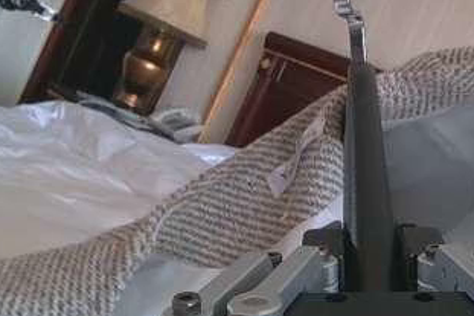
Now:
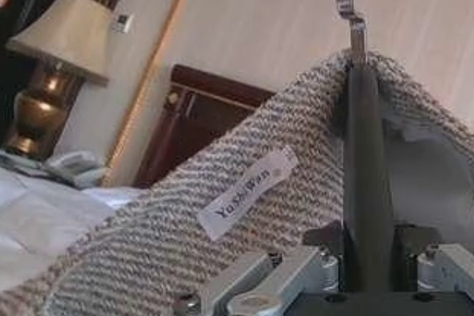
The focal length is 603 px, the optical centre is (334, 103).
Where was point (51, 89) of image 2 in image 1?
[155, 50]
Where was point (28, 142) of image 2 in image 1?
[134, 98]
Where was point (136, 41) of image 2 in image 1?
[233, 8]
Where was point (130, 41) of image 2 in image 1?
[228, 8]
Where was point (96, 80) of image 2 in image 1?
[196, 42]
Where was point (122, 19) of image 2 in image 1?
out of view
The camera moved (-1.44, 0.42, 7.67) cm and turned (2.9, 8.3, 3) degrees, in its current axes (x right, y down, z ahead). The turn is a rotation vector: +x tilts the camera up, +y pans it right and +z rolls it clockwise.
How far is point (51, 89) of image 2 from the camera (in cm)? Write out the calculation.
Same point in image 1: (155, 50)
Lens distortion: small
Without the rotation = (155, 50) rotated by (-2.9, -8.3, -3) degrees = (54, 91)
Parallax in x = 54 - 51 = 3 px, too small to triangulate
Depth by eye ≈ 256.5 cm
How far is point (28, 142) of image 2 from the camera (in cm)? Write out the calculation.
Same point in image 1: (134, 98)
Lens distortion: small
Without the rotation = (134, 98) rotated by (-2.9, -8.3, -3) degrees = (32, 143)
Parallax in x = 32 - 28 = 4 px, too small to triangulate
Depth by eye ≈ 253.6 cm
